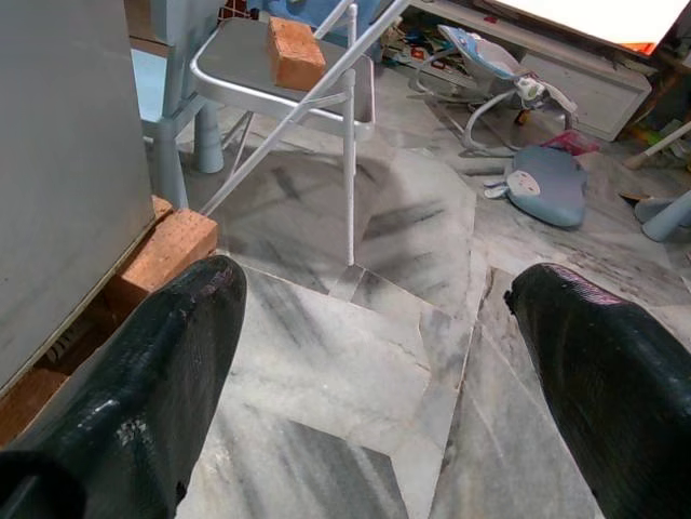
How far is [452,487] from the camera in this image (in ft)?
2.776

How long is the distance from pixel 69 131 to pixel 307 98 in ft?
1.409

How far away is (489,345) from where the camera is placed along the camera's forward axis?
1103 mm

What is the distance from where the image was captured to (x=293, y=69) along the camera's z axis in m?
0.868

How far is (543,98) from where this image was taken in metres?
1.732

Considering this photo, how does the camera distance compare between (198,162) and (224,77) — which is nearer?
(224,77)

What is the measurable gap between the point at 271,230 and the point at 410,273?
400 millimetres

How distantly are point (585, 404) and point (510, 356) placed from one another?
1109 mm

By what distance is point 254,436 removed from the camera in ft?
2.711

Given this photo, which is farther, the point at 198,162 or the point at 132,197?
the point at 198,162

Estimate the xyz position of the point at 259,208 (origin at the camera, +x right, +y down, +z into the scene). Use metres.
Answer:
(-0.247, -0.132, 1.251)

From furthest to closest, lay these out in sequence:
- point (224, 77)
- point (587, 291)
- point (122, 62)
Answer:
point (224, 77)
point (122, 62)
point (587, 291)

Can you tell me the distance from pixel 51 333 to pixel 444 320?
2.762 feet

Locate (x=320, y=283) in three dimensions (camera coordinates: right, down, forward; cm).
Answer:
(-6.6, 7.5, 111.1)

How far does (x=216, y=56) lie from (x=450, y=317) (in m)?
0.823

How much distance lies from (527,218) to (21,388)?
1458 mm

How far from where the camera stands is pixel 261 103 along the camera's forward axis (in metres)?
0.859

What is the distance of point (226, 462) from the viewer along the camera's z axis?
78.6cm

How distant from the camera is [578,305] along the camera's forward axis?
0.078 m

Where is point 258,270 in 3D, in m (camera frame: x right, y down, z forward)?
(-0.218, 0.041, 1.093)

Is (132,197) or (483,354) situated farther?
(483,354)

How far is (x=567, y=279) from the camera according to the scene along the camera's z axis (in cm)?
8.8

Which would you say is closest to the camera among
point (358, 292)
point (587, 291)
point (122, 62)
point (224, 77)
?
point (587, 291)
